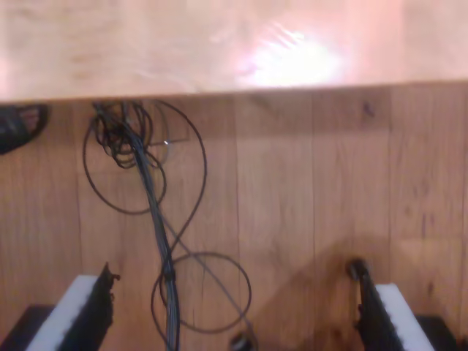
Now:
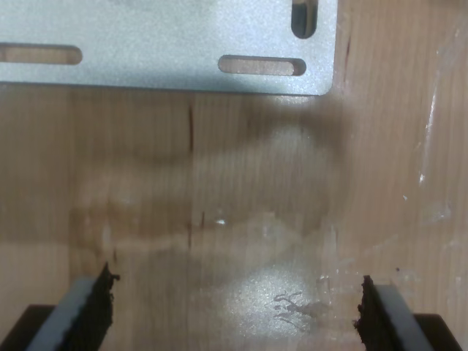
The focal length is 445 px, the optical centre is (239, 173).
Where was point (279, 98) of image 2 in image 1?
out of view
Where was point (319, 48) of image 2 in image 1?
out of view
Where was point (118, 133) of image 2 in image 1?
out of view
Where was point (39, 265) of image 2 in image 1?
out of view
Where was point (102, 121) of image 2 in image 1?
out of view
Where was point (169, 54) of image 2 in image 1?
out of view
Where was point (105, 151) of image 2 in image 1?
out of view
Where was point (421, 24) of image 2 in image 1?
out of view
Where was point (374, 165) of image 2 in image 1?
out of view
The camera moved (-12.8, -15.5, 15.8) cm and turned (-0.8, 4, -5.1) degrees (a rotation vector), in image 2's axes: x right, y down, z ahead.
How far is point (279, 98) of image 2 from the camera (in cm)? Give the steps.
Match in image 1: out of view, so can't triangulate
Depth by eye ≈ 16.8 cm
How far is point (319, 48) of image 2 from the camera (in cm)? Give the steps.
Match in image 1: out of view, so can't triangulate
Depth by eye ≈ 16.2 cm
